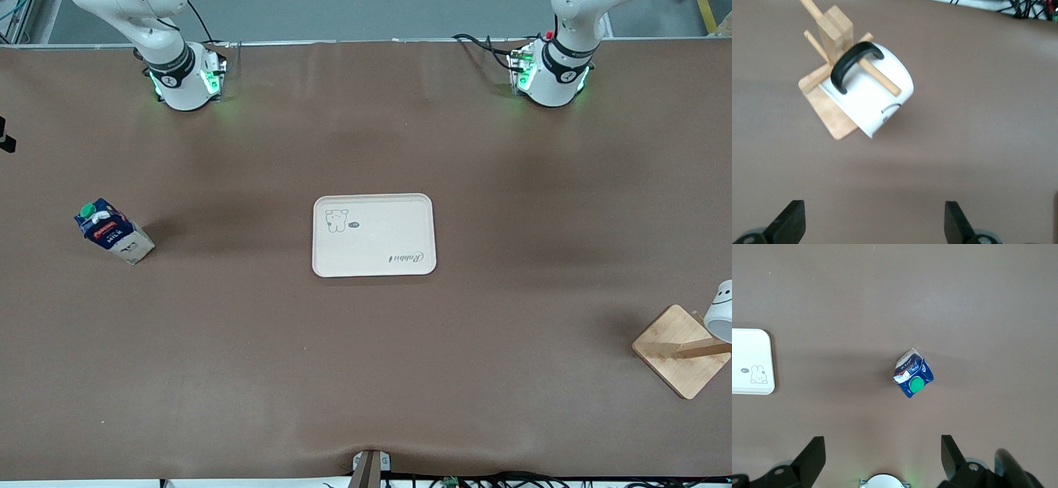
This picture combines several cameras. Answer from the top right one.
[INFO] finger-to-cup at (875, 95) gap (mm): 143
